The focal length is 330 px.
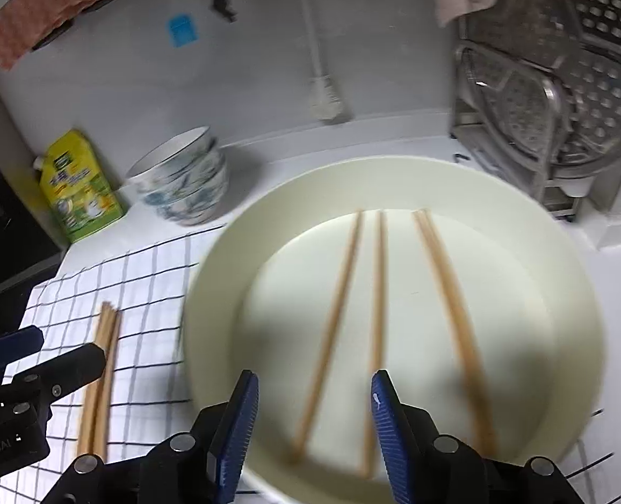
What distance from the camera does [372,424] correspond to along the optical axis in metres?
0.186

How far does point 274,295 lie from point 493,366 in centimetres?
18.2

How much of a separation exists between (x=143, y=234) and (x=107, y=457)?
30.7cm

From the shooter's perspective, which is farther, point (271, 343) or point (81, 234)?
point (81, 234)

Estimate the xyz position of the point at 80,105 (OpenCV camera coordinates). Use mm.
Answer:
(-338, -237, 371)

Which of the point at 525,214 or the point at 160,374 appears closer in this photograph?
the point at 525,214

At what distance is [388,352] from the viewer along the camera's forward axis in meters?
0.219

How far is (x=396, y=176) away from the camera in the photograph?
0.296 meters

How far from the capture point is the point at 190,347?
7.61 inches

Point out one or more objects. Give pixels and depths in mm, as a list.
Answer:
- cream dish (576,283): 181 mm

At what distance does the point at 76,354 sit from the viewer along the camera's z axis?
11.9 cm

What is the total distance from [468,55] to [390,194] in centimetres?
24.7

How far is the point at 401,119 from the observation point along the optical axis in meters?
0.450

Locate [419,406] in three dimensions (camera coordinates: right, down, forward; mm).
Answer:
(71, 97, 188)

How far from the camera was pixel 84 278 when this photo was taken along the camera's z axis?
375mm

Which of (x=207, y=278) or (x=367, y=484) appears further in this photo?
(x=207, y=278)

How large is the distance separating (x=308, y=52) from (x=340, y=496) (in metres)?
0.467

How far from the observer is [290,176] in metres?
0.446
